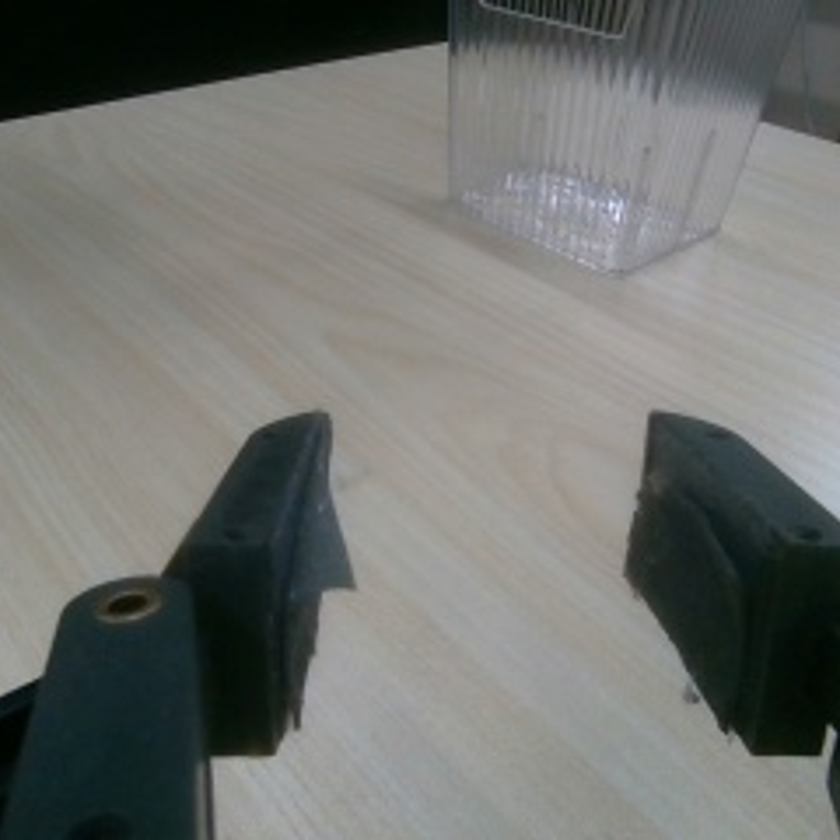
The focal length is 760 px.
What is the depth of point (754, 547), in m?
0.073
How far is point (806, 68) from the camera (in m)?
1.511
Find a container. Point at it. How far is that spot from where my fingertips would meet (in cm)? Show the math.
Where the fingertips would meet: at (475, 463), depth ~ 11.2 cm
Container: at (603, 89), depth ~ 26.2 cm
Ahead = object depth - fingertip depth = 26.2 - 11.2 = 15.0 cm
Right of the fingertips ~ 5.6 cm
Down from the fingertips ~ -12.0 cm
Straight-line distance = sqrt(ahead**2 + right**2 + down**2) = sqrt(15.0**2 + 5.6**2 + (-12.0)**2) = 20.0 cm
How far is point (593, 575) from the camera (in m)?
0.183
